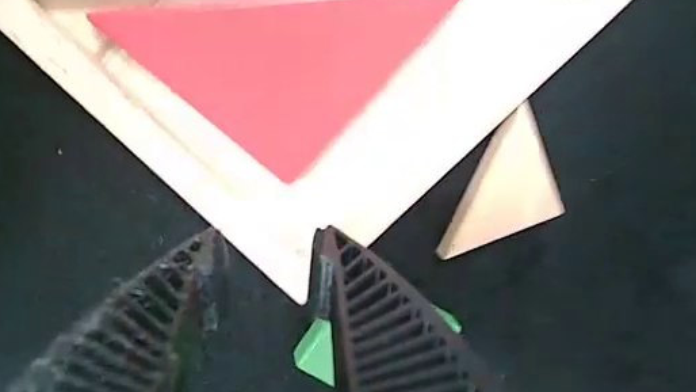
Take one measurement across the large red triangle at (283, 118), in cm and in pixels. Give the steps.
Physical size ≈ 4.8 cm
Edge pixels: (276, 5), (287, 183)
Size in pixels = √((287 − 276)² + (183 − 5)²) = 178 px
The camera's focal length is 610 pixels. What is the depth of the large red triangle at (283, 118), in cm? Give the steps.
Distance = focal length × physical size / size in pixels = 610 × 4.8 / 178 = 16.4 cm
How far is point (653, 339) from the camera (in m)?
0.191
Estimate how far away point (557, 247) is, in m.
0.182
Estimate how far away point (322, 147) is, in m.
0.170
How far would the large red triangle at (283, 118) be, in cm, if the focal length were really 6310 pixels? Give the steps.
Distance = focal length × physical size / size in pixels = 6310 × 4.8 / 178 = 170.2 cm
